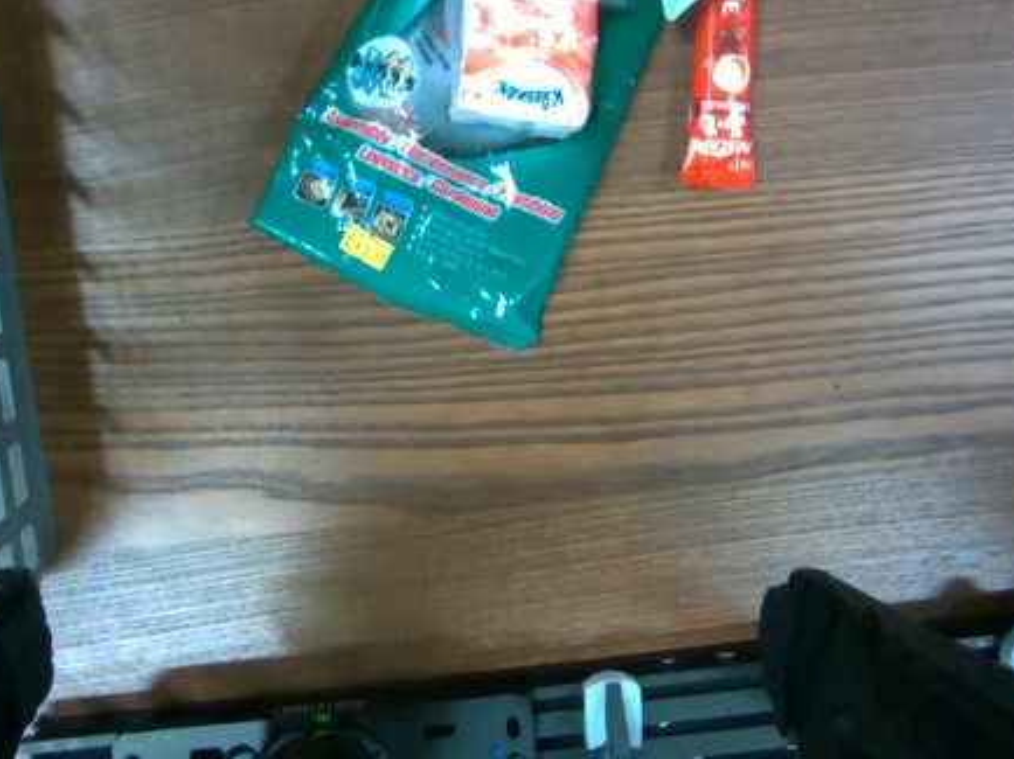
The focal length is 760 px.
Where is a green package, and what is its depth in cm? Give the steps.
Position in the image: (426, 199)
Opposite edges: (337, 51), (606, 158)
Size in pixels = sqrt((606 - 337)**2 + (158 - 51)**2) = 289 px
Actual size ~ 12.8 cm
Distance from the camera = focal length * actual size / size in pixels = 760 * 12.8 / 289 = 33.7 cm
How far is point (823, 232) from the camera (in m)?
0.358
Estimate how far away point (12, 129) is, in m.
0.351
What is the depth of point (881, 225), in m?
0.357
